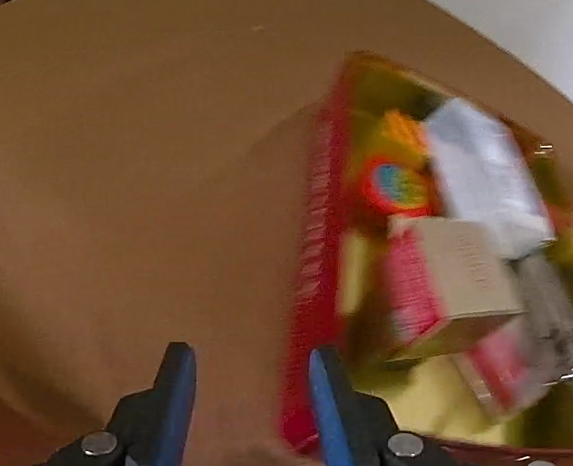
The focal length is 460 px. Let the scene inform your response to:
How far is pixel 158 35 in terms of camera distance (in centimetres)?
33.3

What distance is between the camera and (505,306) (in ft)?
0.59

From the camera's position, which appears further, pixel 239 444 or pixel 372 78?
pixel 372 78

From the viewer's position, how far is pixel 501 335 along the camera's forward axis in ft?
0.74

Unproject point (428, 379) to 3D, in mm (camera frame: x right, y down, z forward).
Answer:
(71, 73, 217)

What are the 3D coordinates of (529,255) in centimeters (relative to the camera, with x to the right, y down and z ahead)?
(14.8, 1.4, 25.6)

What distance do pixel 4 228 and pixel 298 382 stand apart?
0.17 metres

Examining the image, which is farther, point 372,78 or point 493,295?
point 372,78

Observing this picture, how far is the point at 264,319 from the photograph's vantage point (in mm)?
220

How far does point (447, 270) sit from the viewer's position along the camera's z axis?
0.599 feet

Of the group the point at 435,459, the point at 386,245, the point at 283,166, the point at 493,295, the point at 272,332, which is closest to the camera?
the point at 435,459

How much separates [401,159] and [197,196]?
0.408 feet

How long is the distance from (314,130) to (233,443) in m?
0.20

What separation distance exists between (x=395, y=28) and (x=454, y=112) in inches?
10.21

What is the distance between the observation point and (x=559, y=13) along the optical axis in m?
0.49

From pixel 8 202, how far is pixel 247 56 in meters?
0.21

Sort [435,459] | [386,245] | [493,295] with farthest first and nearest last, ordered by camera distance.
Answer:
[386,245] > [493,295] > [435,459]

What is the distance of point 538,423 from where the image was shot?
0.709ft

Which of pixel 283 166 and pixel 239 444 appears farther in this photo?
pixel 283 166

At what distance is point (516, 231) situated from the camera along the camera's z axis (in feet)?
0.80

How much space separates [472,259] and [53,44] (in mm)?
314

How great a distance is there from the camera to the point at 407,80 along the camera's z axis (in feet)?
0.95

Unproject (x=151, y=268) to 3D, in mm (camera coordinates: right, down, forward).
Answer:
(-66, 17, 220)
